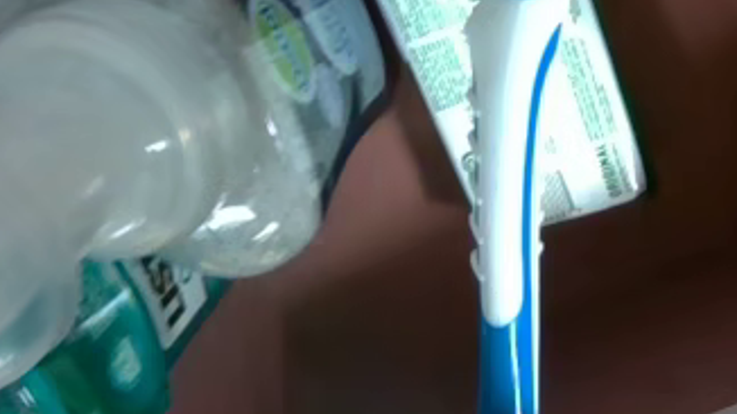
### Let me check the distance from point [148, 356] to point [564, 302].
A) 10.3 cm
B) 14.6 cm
B) 14.6 cm

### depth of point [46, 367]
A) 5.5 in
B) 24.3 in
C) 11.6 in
A) 5.5 in

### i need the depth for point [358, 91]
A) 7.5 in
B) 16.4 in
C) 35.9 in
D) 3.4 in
A) 7.5 in

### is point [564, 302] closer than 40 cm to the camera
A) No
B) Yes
B) Yes

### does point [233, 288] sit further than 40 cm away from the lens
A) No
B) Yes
A) No

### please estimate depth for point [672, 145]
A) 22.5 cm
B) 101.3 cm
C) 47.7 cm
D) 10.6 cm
A) 22.5 cm

